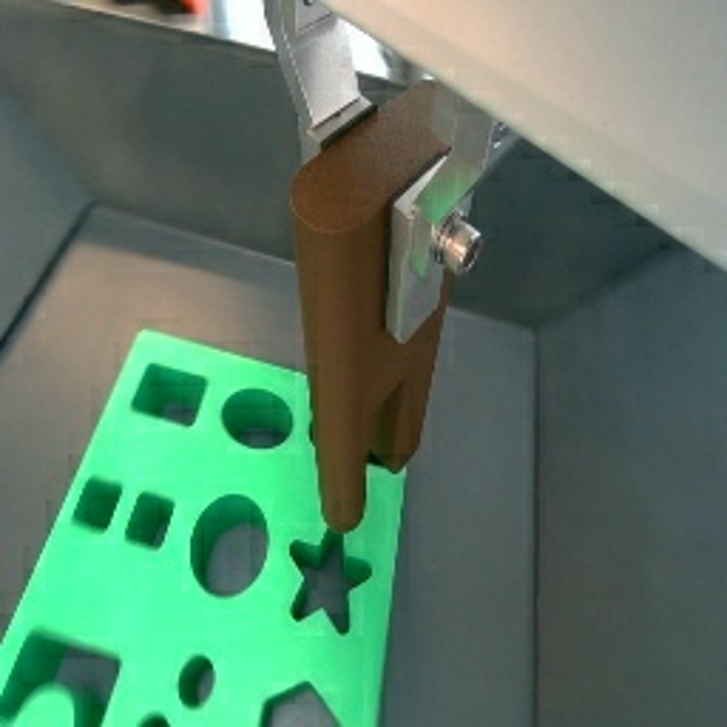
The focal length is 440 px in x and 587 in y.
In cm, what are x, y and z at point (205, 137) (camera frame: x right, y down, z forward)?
(-14.2, -16.1, 42.0)

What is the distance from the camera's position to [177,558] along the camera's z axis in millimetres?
293

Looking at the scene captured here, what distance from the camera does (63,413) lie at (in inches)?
15.09

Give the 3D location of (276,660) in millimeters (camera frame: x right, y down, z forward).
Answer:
(-48, 138, 272)

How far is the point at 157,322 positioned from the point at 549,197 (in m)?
0.371

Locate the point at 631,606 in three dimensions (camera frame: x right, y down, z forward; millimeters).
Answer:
(183, 121, 291)

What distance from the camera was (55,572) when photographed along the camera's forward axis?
0.935 ft

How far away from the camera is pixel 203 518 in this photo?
0.310m

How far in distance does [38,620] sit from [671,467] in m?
0.425

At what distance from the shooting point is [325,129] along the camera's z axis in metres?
0.131

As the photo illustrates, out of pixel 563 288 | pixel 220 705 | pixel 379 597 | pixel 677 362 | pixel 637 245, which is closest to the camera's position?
pixel 220 705

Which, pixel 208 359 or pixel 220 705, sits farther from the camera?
pixel 208 359

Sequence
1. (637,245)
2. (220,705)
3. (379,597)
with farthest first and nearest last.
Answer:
(637,245), (379,597), (220,705)

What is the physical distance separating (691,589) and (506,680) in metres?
0.128

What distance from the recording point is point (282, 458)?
0.327 metres

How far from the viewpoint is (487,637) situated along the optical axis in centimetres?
33.0

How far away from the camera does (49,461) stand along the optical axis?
365mm

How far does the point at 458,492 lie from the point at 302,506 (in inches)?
5.53

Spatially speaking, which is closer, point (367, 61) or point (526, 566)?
point (526, 566)

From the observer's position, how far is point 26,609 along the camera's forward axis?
0.903 ft

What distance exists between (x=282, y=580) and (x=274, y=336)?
0.190 metres

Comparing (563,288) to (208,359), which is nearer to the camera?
(208,359)

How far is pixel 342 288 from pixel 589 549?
0.296 m
